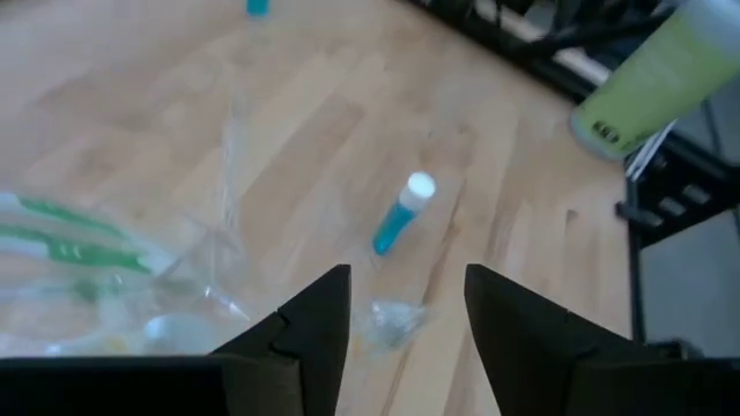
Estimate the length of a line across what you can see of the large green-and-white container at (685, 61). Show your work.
True size ≈ 10.4 cm
Edge pixels: (638, 48), (694, 106)
Size in pixels = √((694 − 638)² + (106 − 48)²) = 81 px
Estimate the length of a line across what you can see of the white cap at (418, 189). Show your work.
True size ≈ 3.0 cm
Edge pixels: (409, 208), (427, 174)
Size in pixels = √((427 − 409)² + (208 − 174)²) = 38 px
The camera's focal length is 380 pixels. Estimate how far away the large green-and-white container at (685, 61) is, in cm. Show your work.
Depth = focal length × true size ÷ size in pixels = 380 × 10.4 ÷ 81 = 48.8 cm
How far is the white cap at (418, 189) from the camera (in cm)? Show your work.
Depth = focal length × true size ÷ size in pixels = 380 × 3.0 ÷ 38 = 30.0 cm
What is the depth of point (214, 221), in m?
0.32
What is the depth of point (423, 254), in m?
0.37
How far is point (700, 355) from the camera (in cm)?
33.9
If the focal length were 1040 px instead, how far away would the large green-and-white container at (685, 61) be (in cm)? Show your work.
Depth = focal length × true size ÷ size in pixels = 1040 × 10.4 ÷ 81 = 133.5 cm
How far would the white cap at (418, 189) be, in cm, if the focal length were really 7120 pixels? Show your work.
Depth = focal length × true size ÷ size in pixels = 7120 × 3.0 ÷ 38 = 562.1 cm
